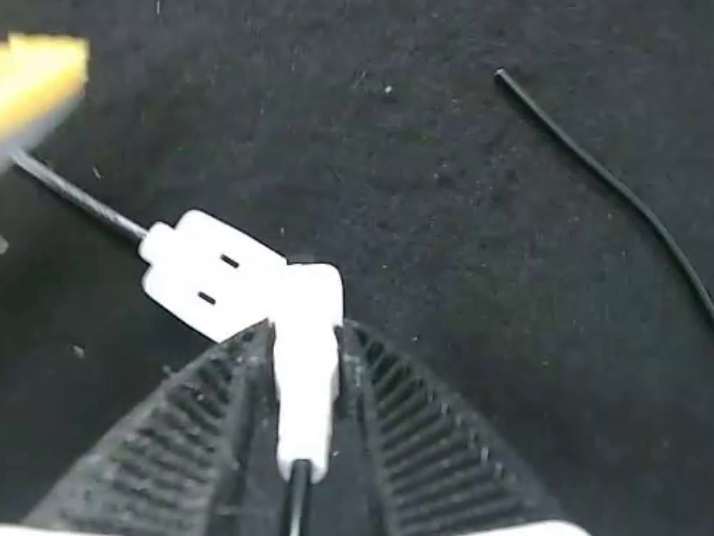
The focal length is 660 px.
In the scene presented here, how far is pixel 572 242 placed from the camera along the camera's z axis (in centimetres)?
20.8

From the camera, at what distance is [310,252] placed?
0.200 m

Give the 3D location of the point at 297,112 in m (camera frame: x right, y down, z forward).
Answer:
(-0.019, -0.049, 0.205)

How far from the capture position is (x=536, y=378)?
202 mm

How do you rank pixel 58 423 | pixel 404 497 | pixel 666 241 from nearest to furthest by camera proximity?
pixel 404 497, pixel 58 423, pixel 666 241

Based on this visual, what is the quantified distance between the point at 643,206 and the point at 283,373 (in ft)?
0.471

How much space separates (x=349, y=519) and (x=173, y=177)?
0.114 metres

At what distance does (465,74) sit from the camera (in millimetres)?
212

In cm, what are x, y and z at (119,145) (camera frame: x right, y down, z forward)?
(-7.2, -3.7, 19.9)

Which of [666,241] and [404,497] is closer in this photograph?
[404,497]

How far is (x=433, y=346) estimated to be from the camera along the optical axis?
0.200m

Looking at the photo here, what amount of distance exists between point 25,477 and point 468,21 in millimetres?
192

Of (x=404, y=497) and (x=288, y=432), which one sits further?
(x=288, y=432)

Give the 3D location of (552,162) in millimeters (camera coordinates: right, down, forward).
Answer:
(63, -34, 211)

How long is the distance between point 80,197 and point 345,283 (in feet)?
0.272

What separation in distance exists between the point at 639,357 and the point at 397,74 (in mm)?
116

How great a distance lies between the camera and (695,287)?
209mm

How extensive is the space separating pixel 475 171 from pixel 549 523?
14.3 cm

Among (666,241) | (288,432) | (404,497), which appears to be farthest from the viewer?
(666,241)

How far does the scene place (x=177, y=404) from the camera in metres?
0.101

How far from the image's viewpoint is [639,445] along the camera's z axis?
0.202 m

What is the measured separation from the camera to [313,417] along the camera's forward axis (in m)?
0.116

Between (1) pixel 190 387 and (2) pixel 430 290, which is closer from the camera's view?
(1) pixel 190 387
